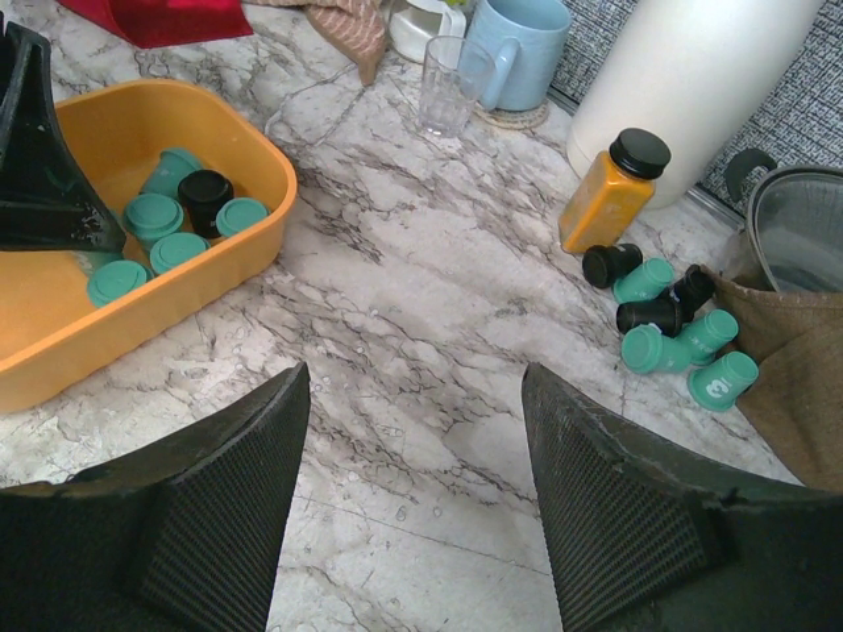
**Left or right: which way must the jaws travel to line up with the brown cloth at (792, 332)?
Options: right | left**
right

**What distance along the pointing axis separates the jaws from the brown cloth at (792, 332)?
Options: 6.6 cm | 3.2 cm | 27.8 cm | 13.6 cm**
13.6 cm

